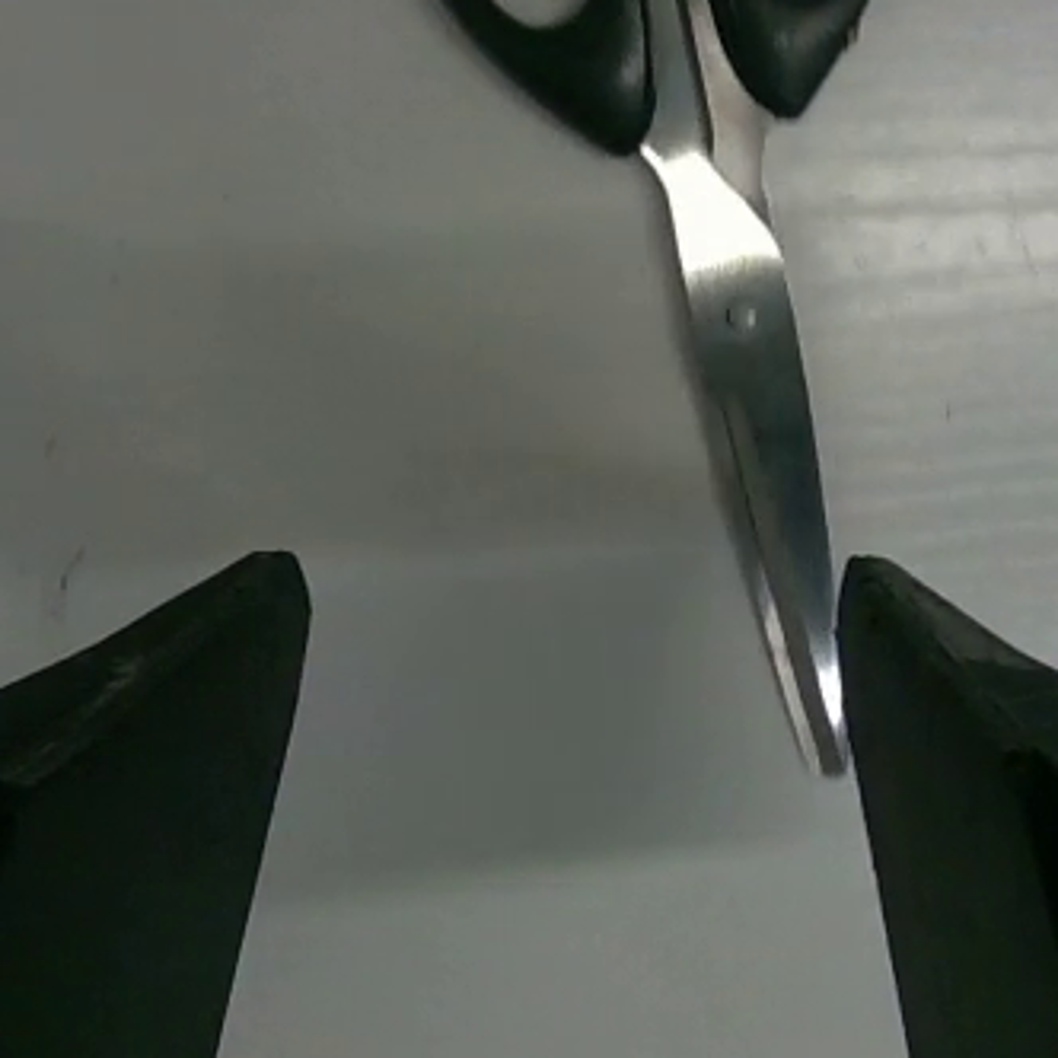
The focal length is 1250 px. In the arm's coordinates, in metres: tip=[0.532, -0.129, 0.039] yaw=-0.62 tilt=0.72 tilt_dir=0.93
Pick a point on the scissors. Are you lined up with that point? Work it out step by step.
Scissors: at (693, 39)
Going straight down, the gripper lands at: (571, 519)
Offset right in the image ≈ 0.017 m
Offset up in the image ≈ 0.066 m
Image right, in the arm's axes = (cos(yaw), sin(yaw)) = (cos(-0.62), sin(-0.62)) = (0.814, -0.581)
Image up, in the arm's axes = (-sin(yaw), cos(yaw)) = (0.581, 0.814)
Move = offset right × image right + offset up × image up = 0.017 × (0.814, -0.581) + 0.066 × (0.581, 0.814) = (0.052, 0.044) m
Goal = tip + move = (0.532, -0.129) + (0.052, 0.044) = (0.584, -0.085) m
Distance to move = √(0.052² + 0.044²) = 0.068 m
Lined up (within 0.02 m)? 0.068 ≥ 0.02, so no
